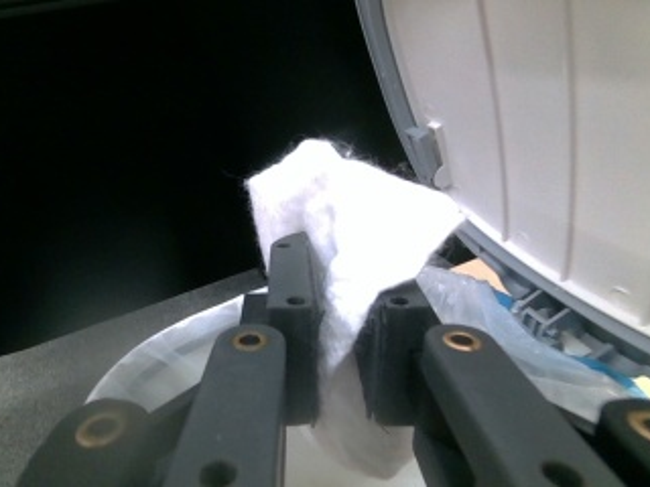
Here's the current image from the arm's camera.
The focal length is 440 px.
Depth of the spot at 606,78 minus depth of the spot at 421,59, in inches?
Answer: -2.7
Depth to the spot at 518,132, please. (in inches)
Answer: 6.7
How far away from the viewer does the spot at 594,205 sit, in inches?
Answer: 6.2
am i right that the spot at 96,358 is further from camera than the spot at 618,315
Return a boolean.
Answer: True
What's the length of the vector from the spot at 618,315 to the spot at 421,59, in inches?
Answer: 5.1
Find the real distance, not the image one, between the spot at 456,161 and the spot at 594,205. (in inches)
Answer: 2.8
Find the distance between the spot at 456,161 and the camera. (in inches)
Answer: 8.6
